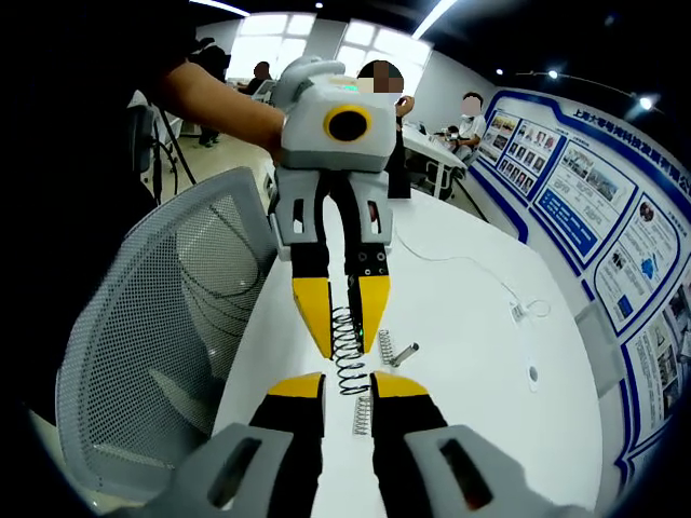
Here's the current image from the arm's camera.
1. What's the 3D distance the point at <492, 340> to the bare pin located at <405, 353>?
26.0 cm or so.
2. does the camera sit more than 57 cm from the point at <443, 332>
No
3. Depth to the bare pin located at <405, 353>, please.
It's roughly 28.0 cm from the lens.
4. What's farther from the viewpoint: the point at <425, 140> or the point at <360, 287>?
That would be the point at <425, 140>.
